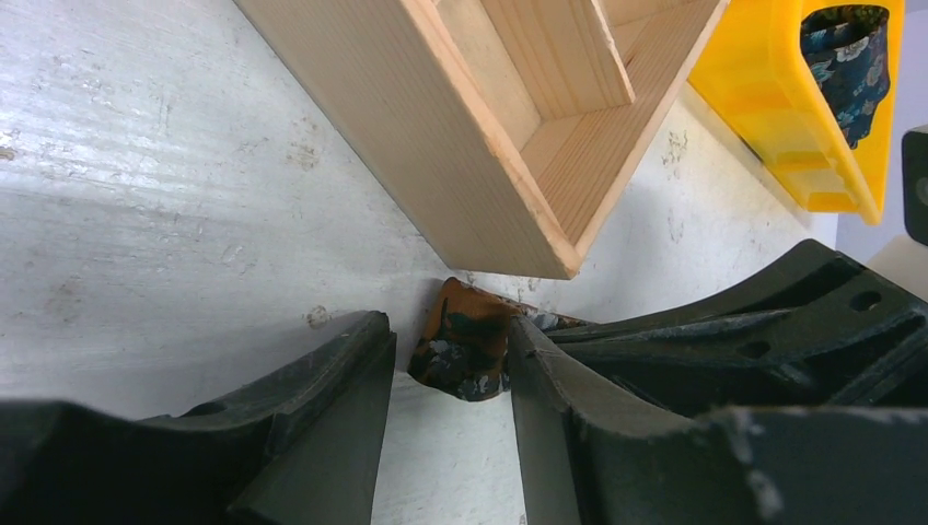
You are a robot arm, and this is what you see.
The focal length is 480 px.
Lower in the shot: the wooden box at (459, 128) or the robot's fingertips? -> the robot's fingertips
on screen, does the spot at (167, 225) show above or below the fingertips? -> above
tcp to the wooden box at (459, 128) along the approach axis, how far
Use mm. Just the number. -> 13
